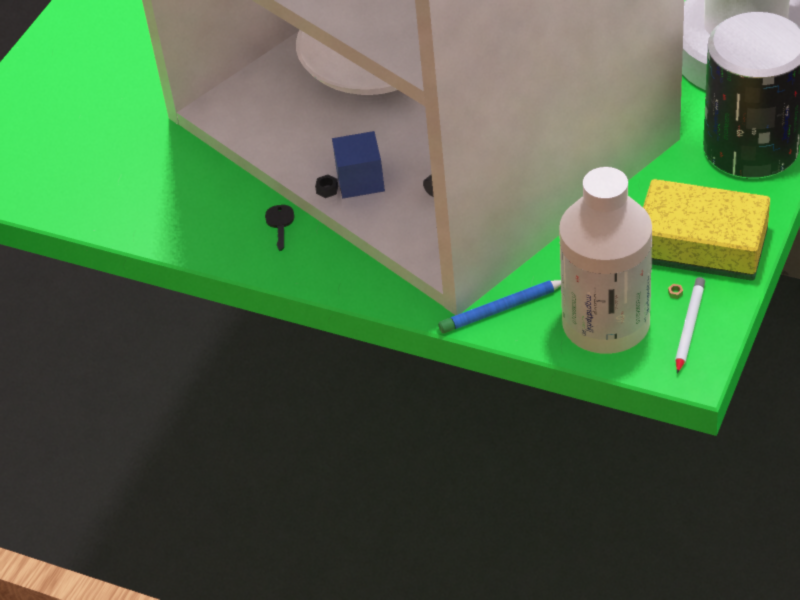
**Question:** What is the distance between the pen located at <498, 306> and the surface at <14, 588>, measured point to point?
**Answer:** The distance from the pen located at <498, 306> to the surface at <14, 588> is 1.4 ft.

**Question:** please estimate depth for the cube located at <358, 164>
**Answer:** The camera is separated from the cube located at <358, 164> by 4.8 ft.

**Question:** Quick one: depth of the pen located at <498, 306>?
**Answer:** From the viewpoint of this photo, the pen located at <498, 306> is 4.6 ft away.

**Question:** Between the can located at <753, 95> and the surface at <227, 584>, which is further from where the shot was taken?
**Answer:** As for the surface at <227, 584> and the can located at <753, 95>, the farther away is the surface at <227, 584>.

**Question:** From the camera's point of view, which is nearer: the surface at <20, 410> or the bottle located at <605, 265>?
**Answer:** Of the bottle located at <605, 265> and the surface at <20, 410>, the one nearer the lens is the bottle located at <605, 265>.

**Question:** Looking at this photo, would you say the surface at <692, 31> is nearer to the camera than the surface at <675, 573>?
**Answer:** Yes.

